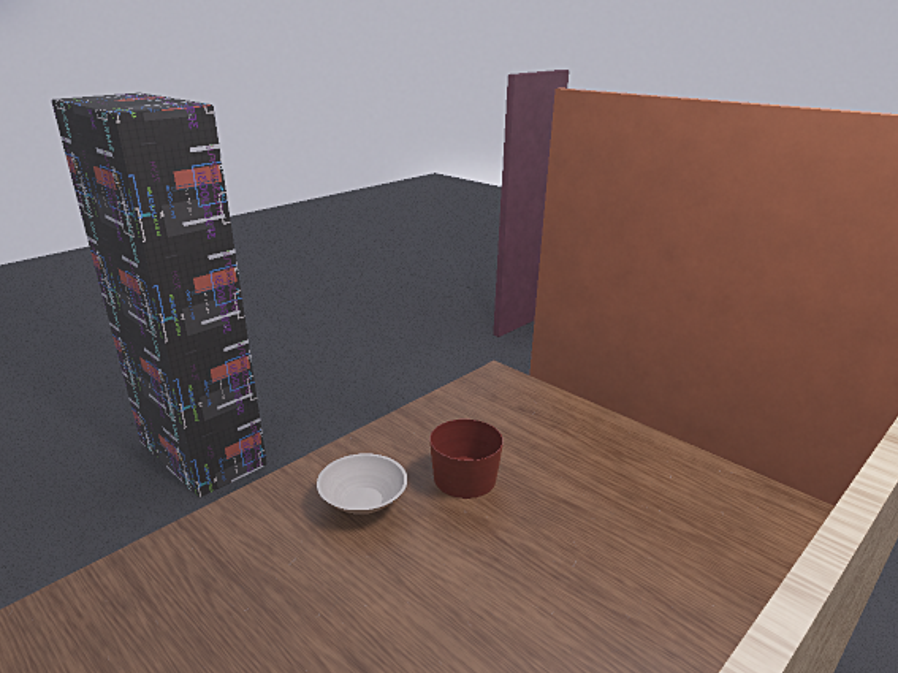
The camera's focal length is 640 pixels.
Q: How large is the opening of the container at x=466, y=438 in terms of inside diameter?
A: Around 11 cm.
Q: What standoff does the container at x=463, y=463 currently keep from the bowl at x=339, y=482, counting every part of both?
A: Around 5 cm.
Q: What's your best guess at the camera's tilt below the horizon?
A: Around 25°.
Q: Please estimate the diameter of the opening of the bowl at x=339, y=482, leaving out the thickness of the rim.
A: Around 13 cm.
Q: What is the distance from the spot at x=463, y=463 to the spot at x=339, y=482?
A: Around 20 cm.
